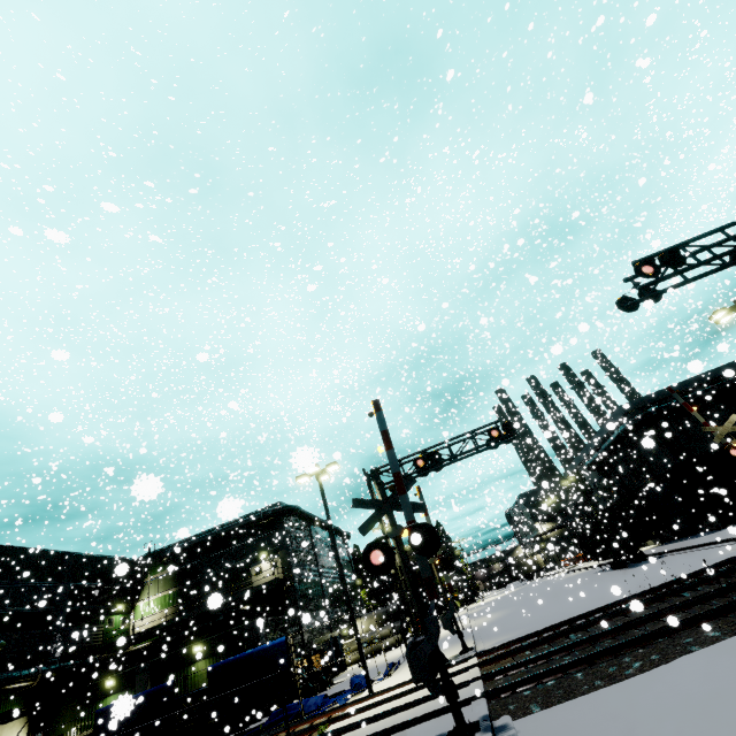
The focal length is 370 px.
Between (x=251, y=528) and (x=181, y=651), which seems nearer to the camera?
(x=181, y=651)

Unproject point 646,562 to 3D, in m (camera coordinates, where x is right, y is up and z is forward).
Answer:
(20.50, -14.33, 27.05)

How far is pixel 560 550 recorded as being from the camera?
241 ft

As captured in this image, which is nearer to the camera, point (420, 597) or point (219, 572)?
point (420, 597)

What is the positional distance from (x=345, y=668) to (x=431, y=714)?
29787 mm

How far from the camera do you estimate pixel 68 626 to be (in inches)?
1151

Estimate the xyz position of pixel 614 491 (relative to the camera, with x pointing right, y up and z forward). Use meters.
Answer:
(27.40, -13.73, 40.88)

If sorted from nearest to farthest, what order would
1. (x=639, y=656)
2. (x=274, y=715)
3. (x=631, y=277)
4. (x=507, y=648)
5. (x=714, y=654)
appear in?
(x=714, y=654) < (x=639, y=656) < (x=631, y=277) < (x=507, y=648) < (x=274, y=715)

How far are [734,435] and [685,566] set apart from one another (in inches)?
712

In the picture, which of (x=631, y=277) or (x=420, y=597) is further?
(x=631, y=277)

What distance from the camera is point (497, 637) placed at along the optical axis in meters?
19.4

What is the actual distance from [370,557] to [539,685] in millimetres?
4843

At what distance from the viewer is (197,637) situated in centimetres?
3291

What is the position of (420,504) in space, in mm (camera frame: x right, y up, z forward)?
(1359, -3538, 9555)

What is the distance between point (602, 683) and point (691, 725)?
3.10 m

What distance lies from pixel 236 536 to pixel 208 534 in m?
2.61

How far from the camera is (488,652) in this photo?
46.8 ft

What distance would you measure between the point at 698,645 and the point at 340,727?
9.46 metres

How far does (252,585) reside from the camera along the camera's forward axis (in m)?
34.1

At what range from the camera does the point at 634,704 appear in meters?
6.38

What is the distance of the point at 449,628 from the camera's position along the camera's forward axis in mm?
16766

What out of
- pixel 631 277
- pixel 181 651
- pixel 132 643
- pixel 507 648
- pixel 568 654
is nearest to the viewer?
pixel 568 654

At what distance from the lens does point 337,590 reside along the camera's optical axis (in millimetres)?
44625
